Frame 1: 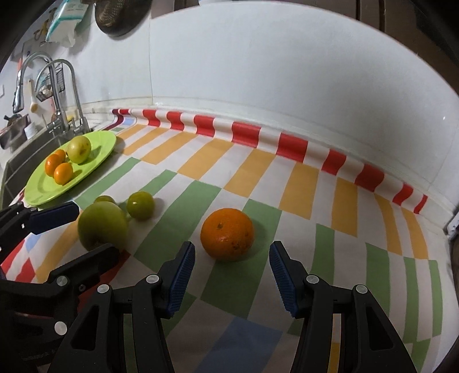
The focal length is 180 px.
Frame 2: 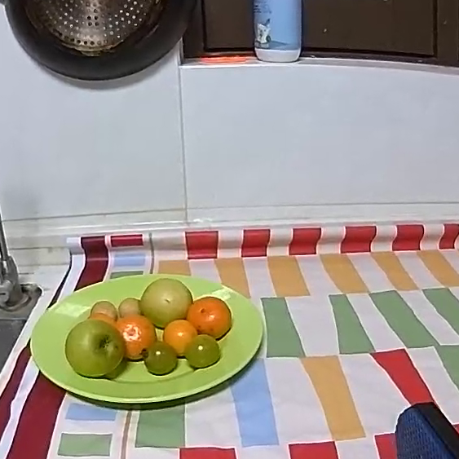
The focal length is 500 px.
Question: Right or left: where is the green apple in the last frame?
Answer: left

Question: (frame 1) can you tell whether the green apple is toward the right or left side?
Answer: left

